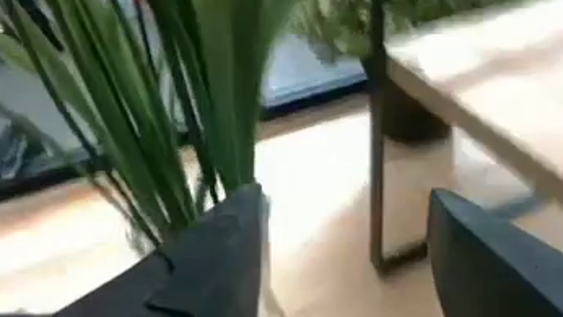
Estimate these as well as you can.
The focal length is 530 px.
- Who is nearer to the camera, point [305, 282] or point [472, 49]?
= point [472, 49]
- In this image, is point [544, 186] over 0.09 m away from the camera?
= Yes.
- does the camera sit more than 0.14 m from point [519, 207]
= Yes.
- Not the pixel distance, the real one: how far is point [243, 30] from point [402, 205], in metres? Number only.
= 0.253
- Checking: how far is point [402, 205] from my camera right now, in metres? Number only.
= 0.361
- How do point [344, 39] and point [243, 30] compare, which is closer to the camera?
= point [243, 30]
